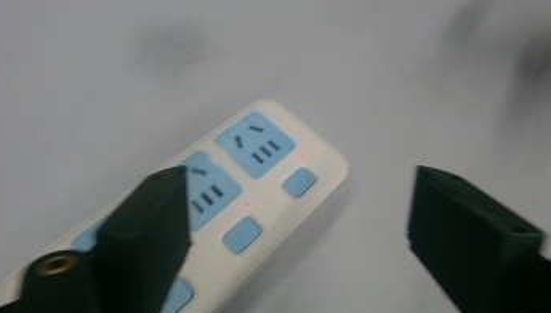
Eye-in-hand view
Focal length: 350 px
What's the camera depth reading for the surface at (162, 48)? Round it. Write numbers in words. twenty-six centimetres
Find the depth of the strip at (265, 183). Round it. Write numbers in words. eighteen centimetres
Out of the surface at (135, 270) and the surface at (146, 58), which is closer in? the surface at (135, 270)
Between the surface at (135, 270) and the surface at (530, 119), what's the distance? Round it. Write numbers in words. thirty-two centimetres
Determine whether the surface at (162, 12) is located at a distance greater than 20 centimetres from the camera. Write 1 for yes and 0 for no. 1
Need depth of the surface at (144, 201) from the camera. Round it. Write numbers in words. eight centimetres
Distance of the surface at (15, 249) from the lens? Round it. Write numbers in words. seventeen centimetres
